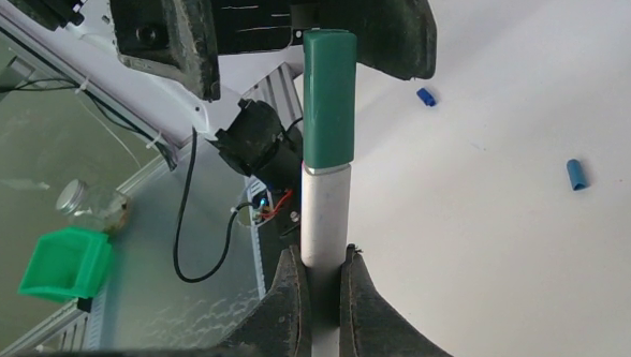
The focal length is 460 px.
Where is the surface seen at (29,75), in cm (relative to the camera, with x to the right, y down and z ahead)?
(-48.6, -17.4, 81.3)

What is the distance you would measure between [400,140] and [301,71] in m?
0.37

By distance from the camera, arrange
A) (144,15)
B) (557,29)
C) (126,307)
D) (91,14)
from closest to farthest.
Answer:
(144,15) → (91,14) → (557,29) → (126,307)

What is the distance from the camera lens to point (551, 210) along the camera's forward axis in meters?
0.43

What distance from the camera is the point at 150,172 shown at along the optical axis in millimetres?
987

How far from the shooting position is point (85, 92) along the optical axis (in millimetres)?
849

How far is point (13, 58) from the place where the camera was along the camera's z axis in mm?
792

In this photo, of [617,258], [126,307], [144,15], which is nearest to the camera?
[144,15]

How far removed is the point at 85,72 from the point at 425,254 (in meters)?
0.68

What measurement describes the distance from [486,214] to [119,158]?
2.533 feet

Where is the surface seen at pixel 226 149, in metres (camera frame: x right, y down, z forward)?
(-0.110, -0.035, 0.584)

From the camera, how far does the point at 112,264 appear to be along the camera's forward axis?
876 mm

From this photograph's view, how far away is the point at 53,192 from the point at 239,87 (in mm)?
464

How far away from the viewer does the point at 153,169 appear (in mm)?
982

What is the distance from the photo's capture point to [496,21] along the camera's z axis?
620 mm

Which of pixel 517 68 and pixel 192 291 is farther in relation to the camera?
pixel 192 291

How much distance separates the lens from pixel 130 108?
2.946ft

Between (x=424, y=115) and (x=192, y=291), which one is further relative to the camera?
(x=192, y=291)

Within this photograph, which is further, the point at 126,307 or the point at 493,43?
the point at 126,307

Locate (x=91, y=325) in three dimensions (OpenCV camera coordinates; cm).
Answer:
(-38.8, 25.6, 80.1)

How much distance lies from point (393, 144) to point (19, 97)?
2.248 feet

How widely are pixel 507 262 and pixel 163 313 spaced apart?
504mm

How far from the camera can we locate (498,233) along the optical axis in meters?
0.45
